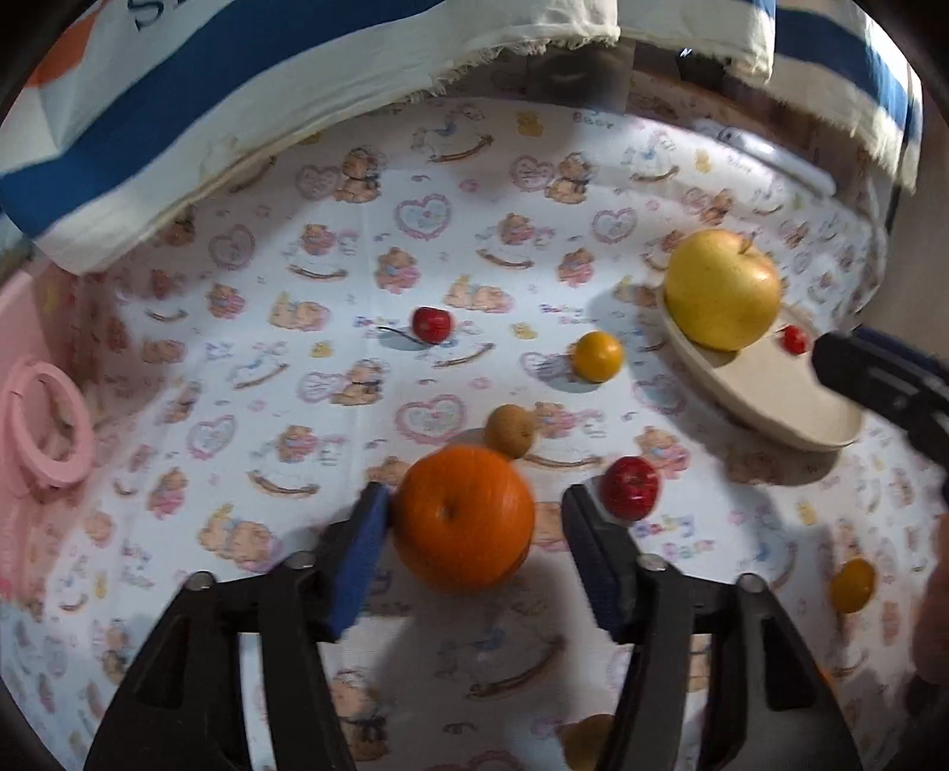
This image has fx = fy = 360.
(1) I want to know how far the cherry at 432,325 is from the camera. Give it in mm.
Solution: About 210 millimeters
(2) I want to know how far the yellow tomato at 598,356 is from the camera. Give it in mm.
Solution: About 185 millimeters
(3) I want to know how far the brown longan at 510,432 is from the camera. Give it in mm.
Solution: About 153 millimeters
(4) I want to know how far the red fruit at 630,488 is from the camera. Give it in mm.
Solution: About 132 millimeters
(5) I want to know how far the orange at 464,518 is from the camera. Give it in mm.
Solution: About 103 millimeters
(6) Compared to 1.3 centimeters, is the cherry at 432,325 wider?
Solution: Yes
